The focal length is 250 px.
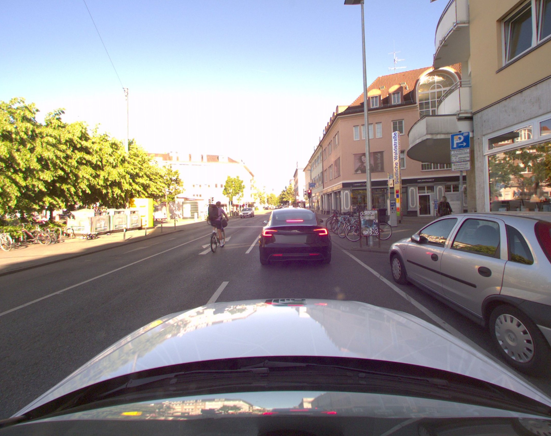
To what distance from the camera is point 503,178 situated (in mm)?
7945

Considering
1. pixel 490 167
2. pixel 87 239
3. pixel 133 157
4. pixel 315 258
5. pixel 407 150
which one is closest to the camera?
pixel 315 258

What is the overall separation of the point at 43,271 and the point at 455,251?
958 cm

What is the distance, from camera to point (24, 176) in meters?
12.0

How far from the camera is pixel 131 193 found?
20.9 m

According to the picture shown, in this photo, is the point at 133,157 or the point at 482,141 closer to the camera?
the point at 482,141

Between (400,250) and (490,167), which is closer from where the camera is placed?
(400,250)

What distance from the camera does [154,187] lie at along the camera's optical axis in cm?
2130

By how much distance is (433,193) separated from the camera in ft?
78.2

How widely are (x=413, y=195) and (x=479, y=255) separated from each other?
24.6 metres

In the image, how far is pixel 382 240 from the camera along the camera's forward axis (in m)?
9.78

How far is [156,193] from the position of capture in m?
21.3

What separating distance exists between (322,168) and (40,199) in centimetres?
3332

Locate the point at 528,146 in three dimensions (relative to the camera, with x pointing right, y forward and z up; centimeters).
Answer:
(825, 776, 228)

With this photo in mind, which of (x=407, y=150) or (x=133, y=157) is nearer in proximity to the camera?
(x=407, y=150)

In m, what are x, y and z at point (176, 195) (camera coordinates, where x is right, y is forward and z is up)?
(-14.03, 35.73, 3.23)

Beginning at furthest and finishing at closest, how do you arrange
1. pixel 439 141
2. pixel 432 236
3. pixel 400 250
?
pixel 439 141 > pixel 400 250 > pixel 432 236

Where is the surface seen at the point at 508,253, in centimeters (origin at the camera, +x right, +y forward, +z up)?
(239, 250, -35)

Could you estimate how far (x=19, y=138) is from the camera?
11235 millimetres

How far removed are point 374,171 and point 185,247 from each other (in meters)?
21.7

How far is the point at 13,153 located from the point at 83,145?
3430mm

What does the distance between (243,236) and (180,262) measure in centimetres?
569

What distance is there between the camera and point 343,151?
26718 mm
